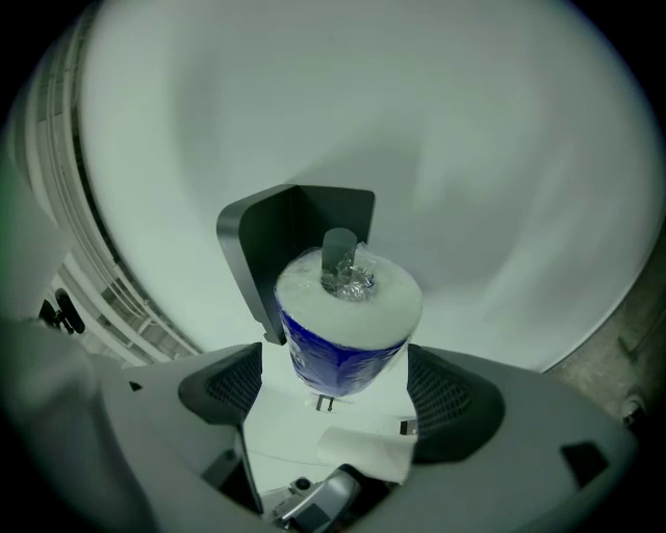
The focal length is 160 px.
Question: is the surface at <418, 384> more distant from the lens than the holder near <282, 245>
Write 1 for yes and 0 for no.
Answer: 0

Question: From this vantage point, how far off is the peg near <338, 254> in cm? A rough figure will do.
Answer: about 9 cm

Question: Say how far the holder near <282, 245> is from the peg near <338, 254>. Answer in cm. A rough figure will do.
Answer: about 7 cm

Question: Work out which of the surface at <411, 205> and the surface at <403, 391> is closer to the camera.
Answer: the surface at <411, 205>

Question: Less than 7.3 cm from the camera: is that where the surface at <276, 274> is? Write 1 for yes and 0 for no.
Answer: 0

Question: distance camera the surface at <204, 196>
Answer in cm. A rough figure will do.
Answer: about 17 cm

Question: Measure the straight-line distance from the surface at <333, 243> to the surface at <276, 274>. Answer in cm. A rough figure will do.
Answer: about 7 cm

